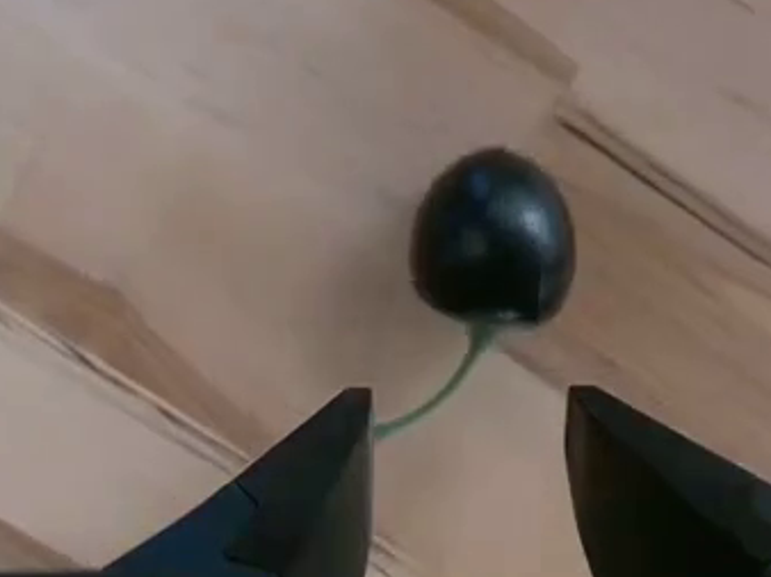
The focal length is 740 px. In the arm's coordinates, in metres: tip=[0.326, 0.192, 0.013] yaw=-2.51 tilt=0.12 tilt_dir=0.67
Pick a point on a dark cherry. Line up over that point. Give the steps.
Dark cherry: at (496, 236)
Where the gripper would land: (482, 359)
Offset right in the picture ≈ 0.002 m
Offset up in the picture ≈ 0.026 m
Picture right, in the arm's axes = (cos(yaw), sin(yaw)) = (cos(-2.51), sin(-2.51)) = (-0.807, -0.590)
Picture up, in the arm's axes = (-sin(yaw), cos(yaw)) = (0.590, -0.807)
Move = offset right × picture right + offset up × picture up = 0.002 × (-0.807, -0.590) + 0.026 × (0.590, -0.807) = (0.014, -0.022) m
Goal = tip + move = (0.326, 0.192) + (0.014, -0.022) = (0.340, 0.170) m
Distance to move = √(0.014² + (-0.022)²) = 0.026 m
Already lined up (within 0.02 m)? 0.026 ≥ 0.02, so no
